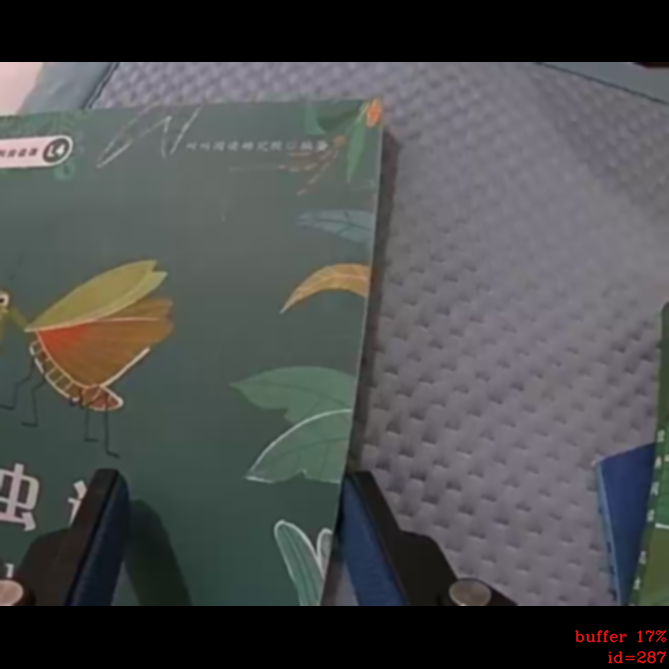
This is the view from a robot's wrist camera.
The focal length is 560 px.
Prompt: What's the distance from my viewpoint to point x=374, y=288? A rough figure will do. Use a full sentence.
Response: The z-distance from the camera to point x=374, y=288 is 0.13 m.

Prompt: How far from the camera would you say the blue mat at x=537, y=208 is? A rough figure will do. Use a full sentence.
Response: The camera is separated from the blue mat at x=537, y=208 by 0.14 m.

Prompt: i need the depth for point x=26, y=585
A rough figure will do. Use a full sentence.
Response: By my estimate, point x=26, y=585 is 0.07 m from the camera.

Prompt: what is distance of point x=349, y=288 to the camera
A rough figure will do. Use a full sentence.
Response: Point x=349, y=288 has a depth from the camera of 0.13 m.

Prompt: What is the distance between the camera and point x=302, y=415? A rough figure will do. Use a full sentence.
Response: The distance between the lens and point x=302, y=415 is 0.12 m.

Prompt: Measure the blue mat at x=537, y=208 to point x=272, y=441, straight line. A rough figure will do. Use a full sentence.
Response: A straight line from the blue mat at x=537, y=208 to point x=272, y=441 would be 0.09 m long.

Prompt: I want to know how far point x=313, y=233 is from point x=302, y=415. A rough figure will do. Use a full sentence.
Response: The 3D distance between point x=313, y=233 and point x=302, y=415 comes to 0.05 m.

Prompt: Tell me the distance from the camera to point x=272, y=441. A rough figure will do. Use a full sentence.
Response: In this image, the depth of point x=272, y=441 is roughly 0.12 m.

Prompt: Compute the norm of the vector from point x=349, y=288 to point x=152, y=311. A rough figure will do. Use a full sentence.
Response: Between point x=349, y=288 and point x=152, y=311, the distance is 0.05 m.

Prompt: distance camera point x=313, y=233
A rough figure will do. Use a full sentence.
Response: The camera's distance to point x=313, y=233 comes out to 0.14 m.

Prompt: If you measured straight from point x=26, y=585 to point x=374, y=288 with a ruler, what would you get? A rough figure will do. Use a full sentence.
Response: The segment joining point x=26, y=585 and point x=374, y=288 has a length of 0.10 m.

